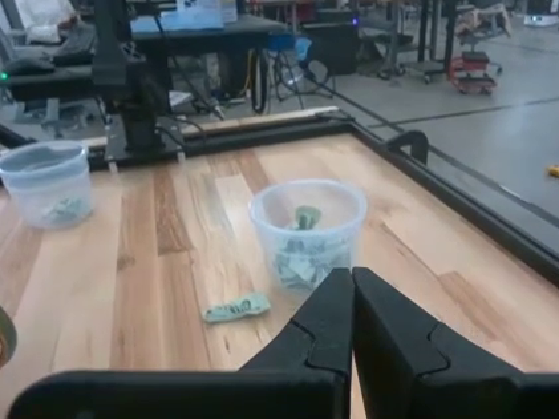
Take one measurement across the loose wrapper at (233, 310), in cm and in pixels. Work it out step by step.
True size ≈ 5.8 cm
Edges: (206, 320), (267, 299)
Apparent size = sqrt((267 - 206)^2 + (320 - 299)^2) = 65 px
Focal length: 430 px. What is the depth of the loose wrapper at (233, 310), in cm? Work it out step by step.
Distance = focal length * true size / apparent size = 430 * 5.8 / 65 = 38.4 cm
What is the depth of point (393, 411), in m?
0.070
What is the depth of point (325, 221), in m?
0.432
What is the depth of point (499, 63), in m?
4.850
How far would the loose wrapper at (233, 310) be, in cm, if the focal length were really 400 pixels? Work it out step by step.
Distance = focal length * true size / apparent size = 400 * 5.8 / 65 = 35.7 cm
